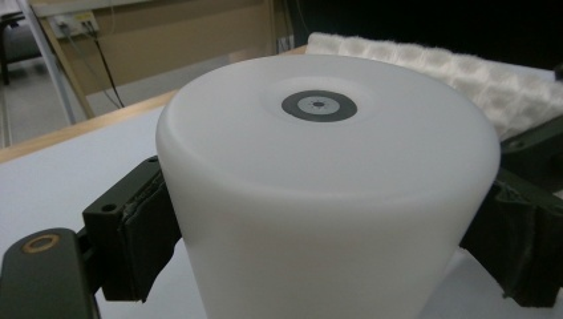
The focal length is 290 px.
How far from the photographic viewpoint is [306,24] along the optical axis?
141.6cm

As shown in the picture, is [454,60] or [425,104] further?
[454,60]

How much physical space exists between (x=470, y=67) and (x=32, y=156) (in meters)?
0.398

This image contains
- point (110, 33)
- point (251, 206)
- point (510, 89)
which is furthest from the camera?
point (110, 33)

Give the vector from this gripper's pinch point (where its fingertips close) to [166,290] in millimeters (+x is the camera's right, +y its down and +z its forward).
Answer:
(-80, 78, 63)

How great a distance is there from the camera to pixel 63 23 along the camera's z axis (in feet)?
3.924

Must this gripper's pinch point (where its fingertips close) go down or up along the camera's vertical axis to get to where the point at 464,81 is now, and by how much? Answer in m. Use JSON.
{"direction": "up", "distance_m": 0.033}

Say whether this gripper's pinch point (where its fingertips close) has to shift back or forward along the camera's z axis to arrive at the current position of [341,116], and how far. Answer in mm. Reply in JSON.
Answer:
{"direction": "back", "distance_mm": 47}

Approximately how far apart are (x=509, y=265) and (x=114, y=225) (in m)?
0.095

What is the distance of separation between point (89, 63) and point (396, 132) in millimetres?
1601

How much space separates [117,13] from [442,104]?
1.595m

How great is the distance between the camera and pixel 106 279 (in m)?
0.070

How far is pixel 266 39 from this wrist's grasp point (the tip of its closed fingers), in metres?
1.888

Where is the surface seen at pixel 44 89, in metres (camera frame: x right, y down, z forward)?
(-1.901, -0.561, 2.293)

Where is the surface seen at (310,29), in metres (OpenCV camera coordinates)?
(0.140, -0.633, 1.404)

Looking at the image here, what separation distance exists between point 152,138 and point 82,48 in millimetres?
1294

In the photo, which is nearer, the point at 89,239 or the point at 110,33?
the point at 89,239

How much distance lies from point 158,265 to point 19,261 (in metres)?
0.030

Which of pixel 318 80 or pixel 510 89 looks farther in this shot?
pixel 510 89

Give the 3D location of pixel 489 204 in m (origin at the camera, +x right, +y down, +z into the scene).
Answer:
(0.051, 0.011, 0.071)

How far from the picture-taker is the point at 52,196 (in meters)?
0.254

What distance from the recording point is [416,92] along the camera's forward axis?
7.2cm

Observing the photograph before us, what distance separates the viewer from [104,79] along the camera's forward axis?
4.499ft

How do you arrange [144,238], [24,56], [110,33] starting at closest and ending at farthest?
[144,238] → [110,33] → [24,56]

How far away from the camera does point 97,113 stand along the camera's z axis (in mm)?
1441

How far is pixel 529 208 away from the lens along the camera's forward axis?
65 millimetres

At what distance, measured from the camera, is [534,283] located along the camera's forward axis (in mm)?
68
